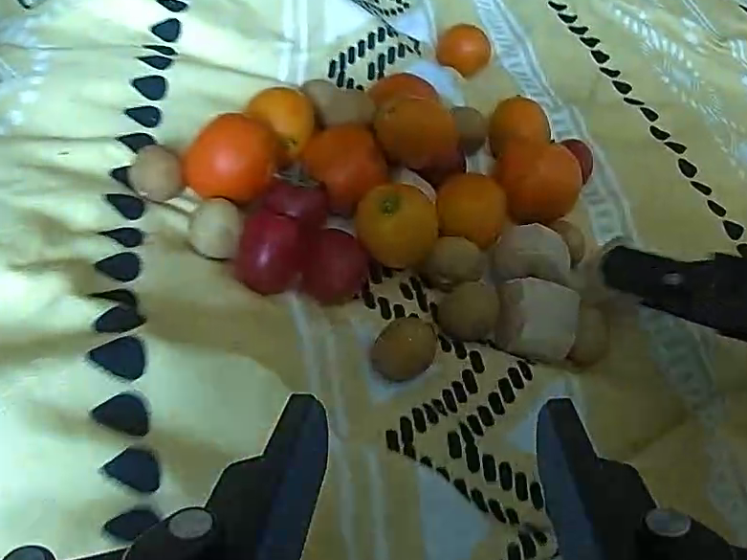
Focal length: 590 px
The width of the tomato located at [273, 250] is 25 mm.
From where the picture was taken, the tomato located at [273, 250] is about 213 mm away.
